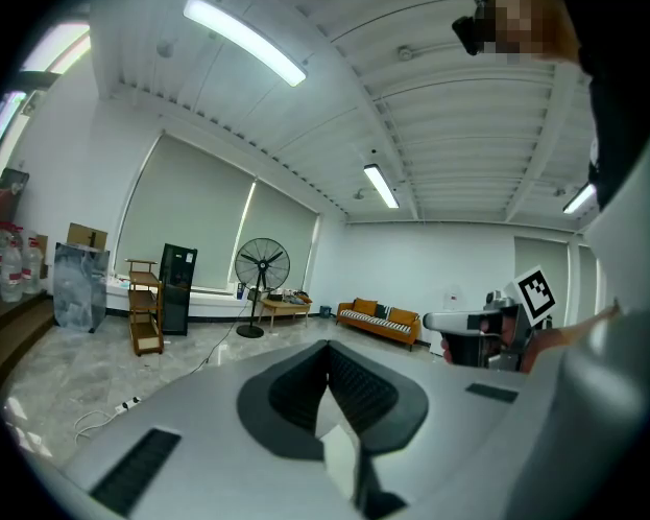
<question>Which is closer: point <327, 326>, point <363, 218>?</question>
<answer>Point <327, 326>.</answer>
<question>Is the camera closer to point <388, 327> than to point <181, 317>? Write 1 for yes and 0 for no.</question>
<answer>0</answer>
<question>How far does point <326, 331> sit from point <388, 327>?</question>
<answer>4.0 ft.</answer>
